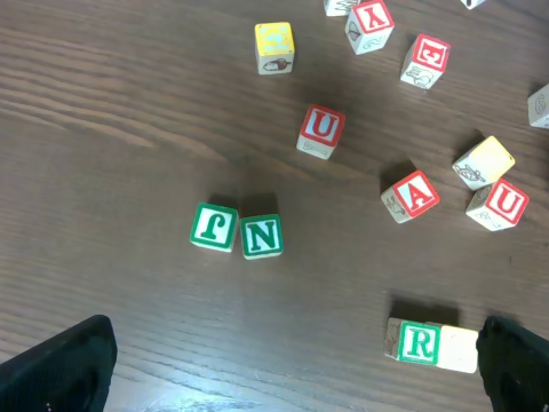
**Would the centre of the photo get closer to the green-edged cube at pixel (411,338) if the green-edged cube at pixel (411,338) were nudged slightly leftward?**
Yes.

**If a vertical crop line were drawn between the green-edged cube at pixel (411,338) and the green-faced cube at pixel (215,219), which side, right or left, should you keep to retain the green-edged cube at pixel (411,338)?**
Right.

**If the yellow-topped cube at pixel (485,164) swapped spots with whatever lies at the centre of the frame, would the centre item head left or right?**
Right.

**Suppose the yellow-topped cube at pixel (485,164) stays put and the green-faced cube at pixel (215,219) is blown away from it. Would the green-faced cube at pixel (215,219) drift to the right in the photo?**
No.

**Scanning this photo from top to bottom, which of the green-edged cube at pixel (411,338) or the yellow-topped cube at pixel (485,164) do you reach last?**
The green-edged cube.

